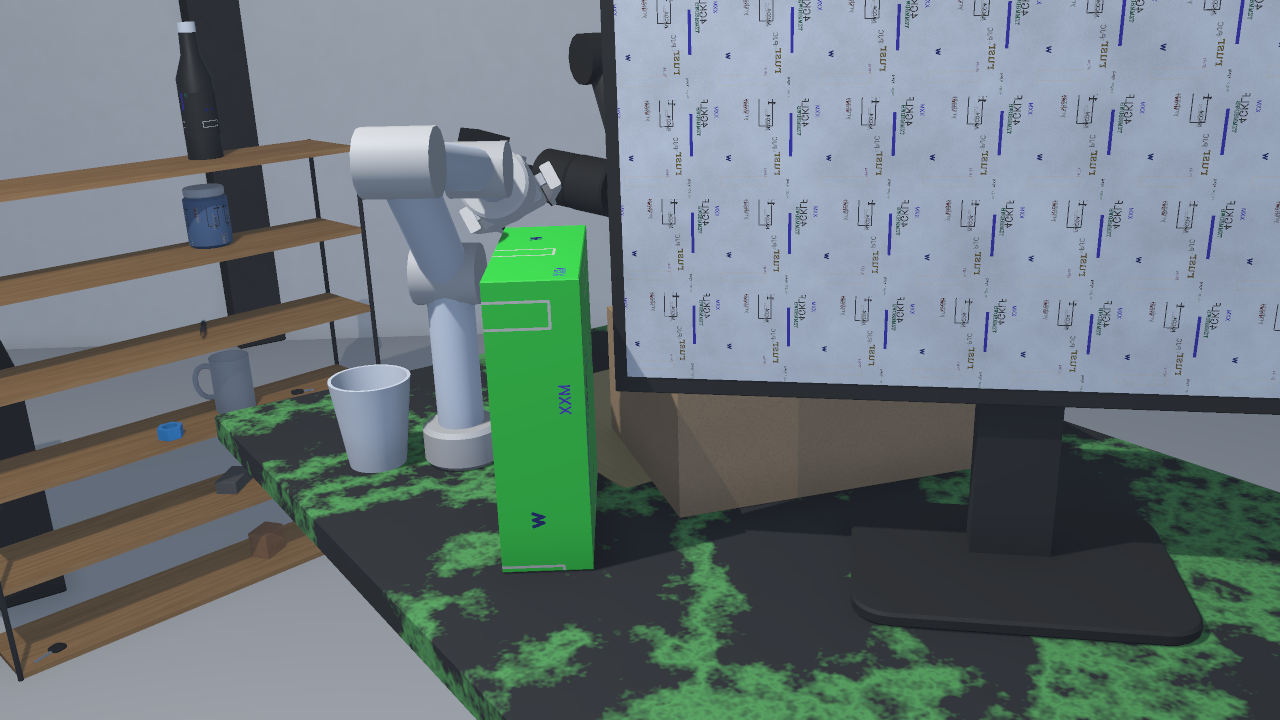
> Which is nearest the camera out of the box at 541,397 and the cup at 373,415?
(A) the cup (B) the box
(B) the box
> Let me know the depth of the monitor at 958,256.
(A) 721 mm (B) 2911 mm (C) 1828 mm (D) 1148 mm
(A) 721 mm
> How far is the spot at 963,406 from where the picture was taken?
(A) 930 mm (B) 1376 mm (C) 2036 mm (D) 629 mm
(A) 930 mm
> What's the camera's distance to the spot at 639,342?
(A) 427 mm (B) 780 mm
(B) 780 mm
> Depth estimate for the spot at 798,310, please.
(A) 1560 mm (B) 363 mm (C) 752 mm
(C) 752 mm
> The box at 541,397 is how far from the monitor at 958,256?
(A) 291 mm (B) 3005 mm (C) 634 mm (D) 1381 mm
(A) 291 mm
